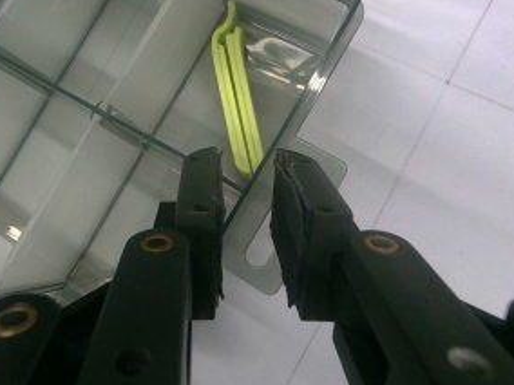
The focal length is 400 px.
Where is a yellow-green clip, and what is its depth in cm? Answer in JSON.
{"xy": [227, 35], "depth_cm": 14.1}
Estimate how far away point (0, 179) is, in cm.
16.0
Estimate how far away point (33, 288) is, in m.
0.13
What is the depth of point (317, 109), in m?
0.15
